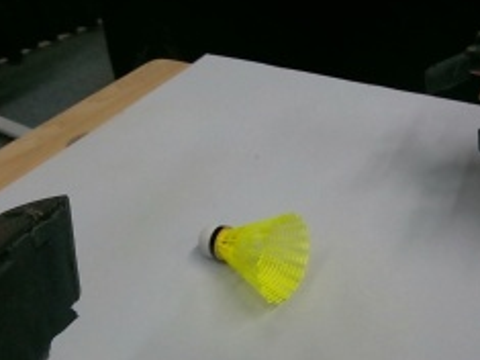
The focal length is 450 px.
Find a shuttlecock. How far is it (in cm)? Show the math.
Location: (260, 252)
Opposite edges: (255, 221), (271, 303)
Apparent size = sqrt((271 - 255)**2 + (303 - 221)**2) = 84 px
Real size ~ 6.0 cm
Depth = focal length * real size / apparent size = 450 * 6.0 / 84 = 32.1 cm
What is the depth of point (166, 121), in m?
0.522
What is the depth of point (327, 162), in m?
0.456
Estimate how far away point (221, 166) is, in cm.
45.2
